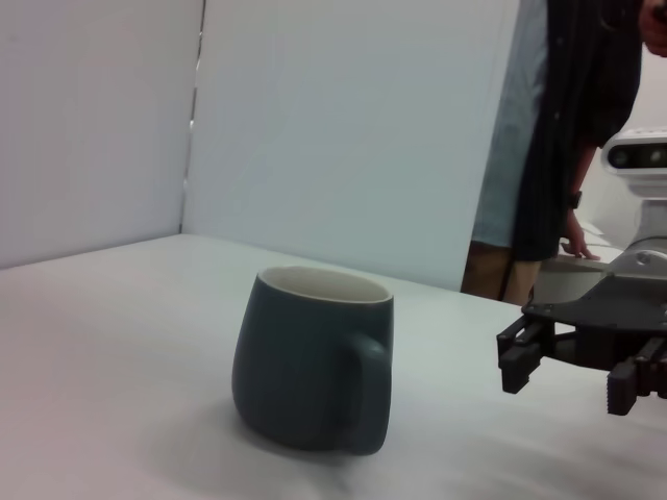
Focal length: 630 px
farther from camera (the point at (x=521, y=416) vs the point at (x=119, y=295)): point at (x=119, y=295)
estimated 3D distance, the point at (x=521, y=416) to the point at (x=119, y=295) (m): 0.361
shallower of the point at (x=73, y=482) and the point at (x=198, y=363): point at (x=73, y=482)
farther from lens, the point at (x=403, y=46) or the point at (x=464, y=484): point at (x=403, y=46)
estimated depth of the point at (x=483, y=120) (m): 0.761
